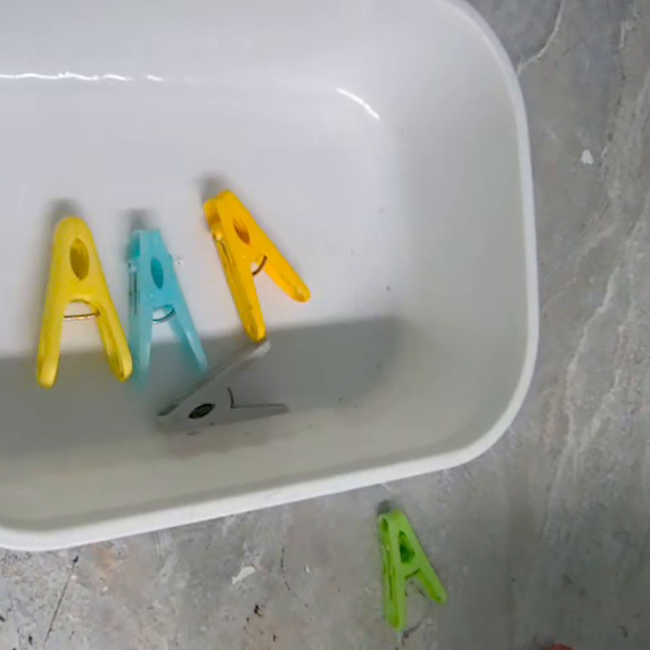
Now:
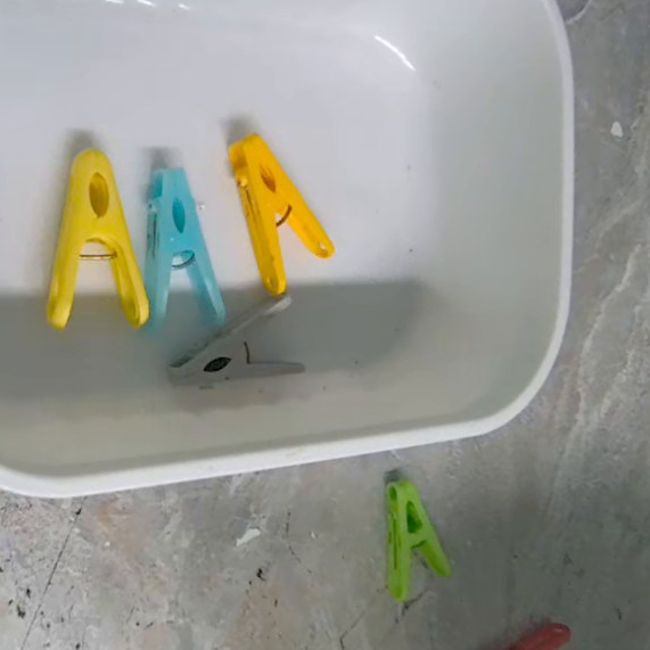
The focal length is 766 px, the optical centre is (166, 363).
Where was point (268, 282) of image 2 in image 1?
[247, 329]
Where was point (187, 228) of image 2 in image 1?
[165, 283]
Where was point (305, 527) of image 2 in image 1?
[299, 562]
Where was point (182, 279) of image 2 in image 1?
[164, 332]
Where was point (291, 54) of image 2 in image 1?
[259, 112]
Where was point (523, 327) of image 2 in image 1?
[497, 358]
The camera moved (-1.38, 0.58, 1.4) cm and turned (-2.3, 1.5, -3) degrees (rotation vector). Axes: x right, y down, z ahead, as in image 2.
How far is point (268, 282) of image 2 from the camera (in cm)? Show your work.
Same point in image 1: (247, 329)
Lens distortion: small
With the camera's turn undone = (247, 329) rotated by (2.3, -1.5, 3) degrees = (229, 302)
Parallax in x = 229 - 268 = -39 px
Pixels from centre = 229 - 166 = 63 px
Depth = (focal length * move right - pixels from centre * move ahead) / parallax = (766 * (-1.38) - 63 * 1.4) / (-39) = (-1057.08 - 88.2) / (-39) = -1145.28 / (-39) = 29.4 cm
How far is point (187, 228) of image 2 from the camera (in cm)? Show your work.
Same point in image 1: (165, 283)
Lens distortion: small, but non-square pixels can throw off triangulation
Depth ~ 28.2 cm
